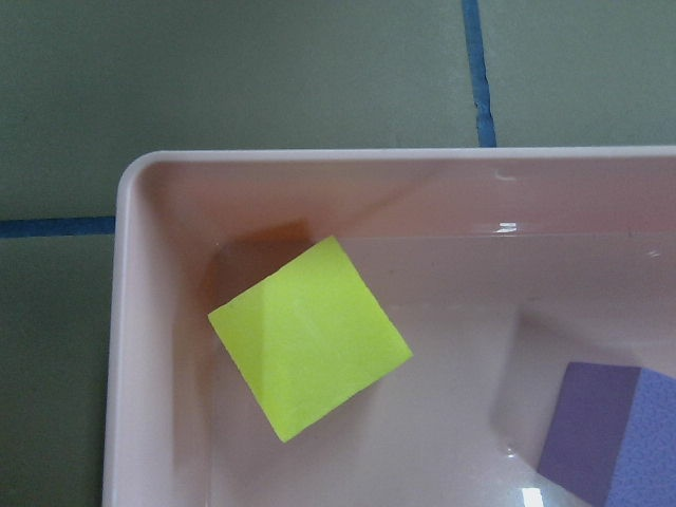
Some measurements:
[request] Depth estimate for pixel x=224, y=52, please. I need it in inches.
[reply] 11.5 inches
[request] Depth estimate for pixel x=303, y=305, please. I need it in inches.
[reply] 8.1 inches
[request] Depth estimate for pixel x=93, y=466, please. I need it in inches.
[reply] 9.8 inches
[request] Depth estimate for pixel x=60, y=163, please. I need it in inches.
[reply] 10.9 inches
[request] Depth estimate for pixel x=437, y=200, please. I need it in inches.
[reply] 8.5 inches
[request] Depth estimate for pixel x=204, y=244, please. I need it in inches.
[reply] 10.0 inches
